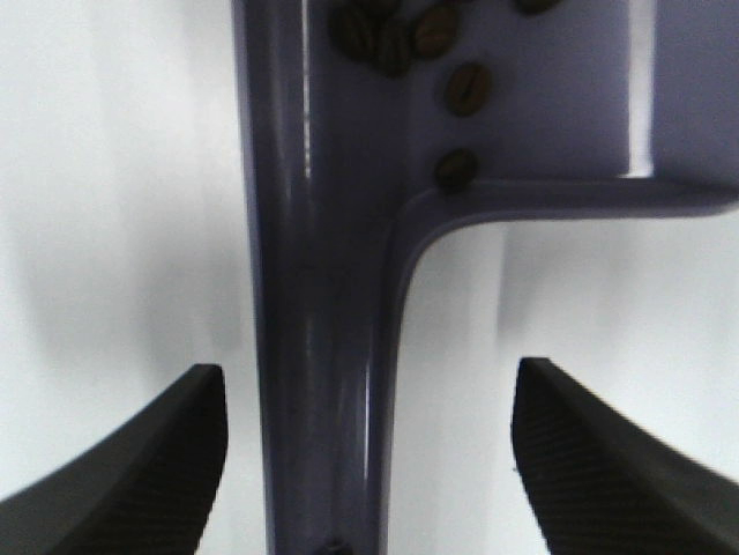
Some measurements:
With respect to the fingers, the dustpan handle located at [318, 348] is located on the left.
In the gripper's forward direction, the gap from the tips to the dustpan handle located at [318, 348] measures 2 centimeters.
